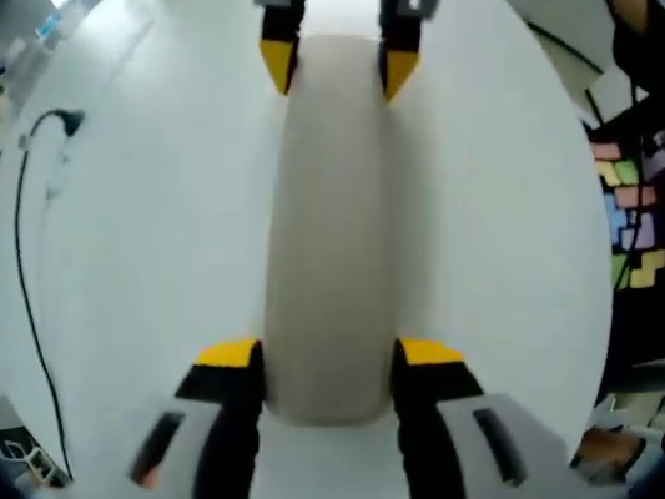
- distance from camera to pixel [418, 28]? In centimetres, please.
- About 10.4 centimetres from the camera.
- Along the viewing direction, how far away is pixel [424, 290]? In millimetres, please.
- 141 millimetres, roughly.
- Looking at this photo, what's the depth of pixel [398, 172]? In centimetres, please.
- The camera is 15.2 centimetres from pixel [398, 172].
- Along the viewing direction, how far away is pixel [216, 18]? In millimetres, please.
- 192 millimetres from the camera.
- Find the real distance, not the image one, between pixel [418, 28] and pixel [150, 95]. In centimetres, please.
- I'd say 23.9 centimetres.
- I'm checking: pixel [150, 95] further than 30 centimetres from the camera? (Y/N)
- N.
